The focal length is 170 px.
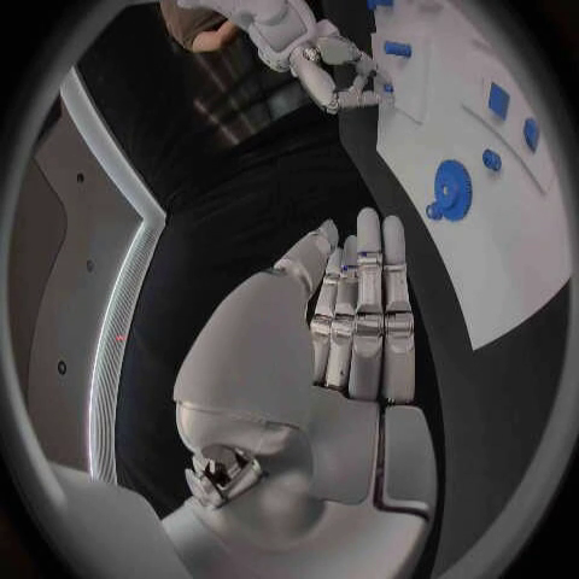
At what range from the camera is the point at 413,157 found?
7.28 inches

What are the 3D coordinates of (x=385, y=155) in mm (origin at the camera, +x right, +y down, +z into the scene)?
(206, -237, 274)

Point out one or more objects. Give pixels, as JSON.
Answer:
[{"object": "gear", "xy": [450, 193]}]

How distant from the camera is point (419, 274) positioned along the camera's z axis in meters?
0.252

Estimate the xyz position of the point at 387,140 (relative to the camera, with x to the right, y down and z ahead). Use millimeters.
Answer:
(197, -244, 243)

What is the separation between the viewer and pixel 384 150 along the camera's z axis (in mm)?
271

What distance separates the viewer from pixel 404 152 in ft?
0.666

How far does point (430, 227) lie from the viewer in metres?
0.190

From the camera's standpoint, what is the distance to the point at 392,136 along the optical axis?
221 mm

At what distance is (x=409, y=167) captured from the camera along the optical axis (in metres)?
0.203

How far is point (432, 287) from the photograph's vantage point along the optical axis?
21.3 cm
